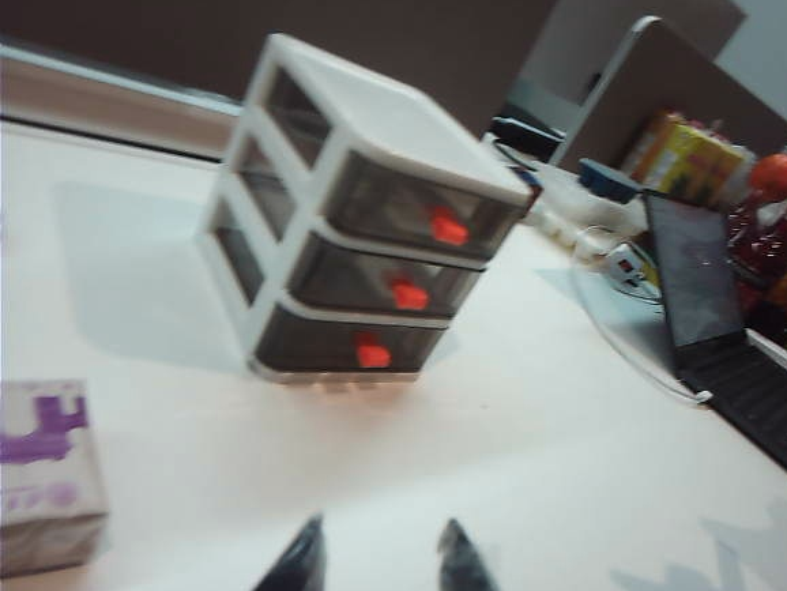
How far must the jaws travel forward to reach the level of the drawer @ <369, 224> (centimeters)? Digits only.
25.0
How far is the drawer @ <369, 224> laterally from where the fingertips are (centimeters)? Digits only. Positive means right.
-3.6
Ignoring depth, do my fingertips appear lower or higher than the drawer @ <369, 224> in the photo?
lower
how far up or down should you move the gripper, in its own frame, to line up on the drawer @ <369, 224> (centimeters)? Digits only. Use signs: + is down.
5.2
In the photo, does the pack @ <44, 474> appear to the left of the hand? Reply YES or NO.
YES
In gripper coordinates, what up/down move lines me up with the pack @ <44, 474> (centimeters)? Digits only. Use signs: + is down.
8.8
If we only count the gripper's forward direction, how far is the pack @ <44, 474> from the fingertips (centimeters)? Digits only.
9.9
